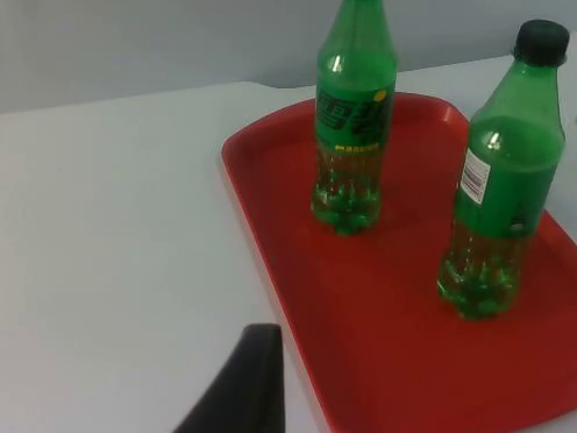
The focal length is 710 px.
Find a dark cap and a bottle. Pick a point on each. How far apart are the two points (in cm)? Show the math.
Dark cap: pixel (542, 43), depth ≈ 41.2 cm
Bottle: pixel (515, 134), depth ≈ 44.5 cm
Gap in the image plane ≈ 5.0 cm
Depth gap = 44.5 - 41.2 = 3.3 cm
Straight-line distance = sqrt(gap in the image plane^2 + depth gap^2) = sqrt(5.0^2 + 3.3^2) = 6.0 cm
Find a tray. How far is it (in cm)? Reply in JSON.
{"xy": [399, 369], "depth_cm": 52.0}
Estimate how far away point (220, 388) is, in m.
0.09
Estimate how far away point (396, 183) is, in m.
0.68
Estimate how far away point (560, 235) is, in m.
0.61
